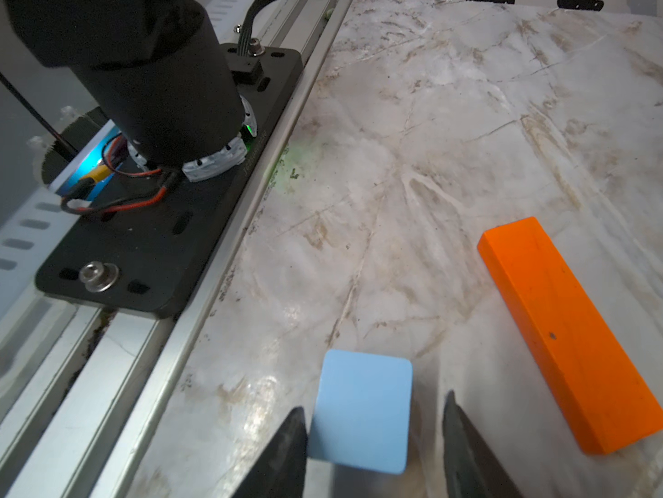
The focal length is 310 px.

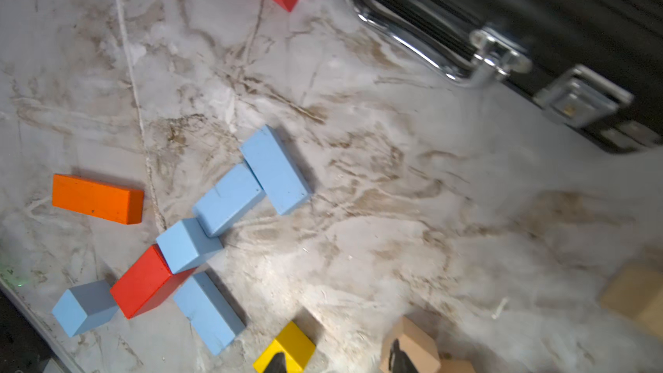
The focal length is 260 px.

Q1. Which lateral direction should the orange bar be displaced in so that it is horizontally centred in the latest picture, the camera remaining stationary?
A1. Right.

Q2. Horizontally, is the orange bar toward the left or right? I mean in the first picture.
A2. Right.

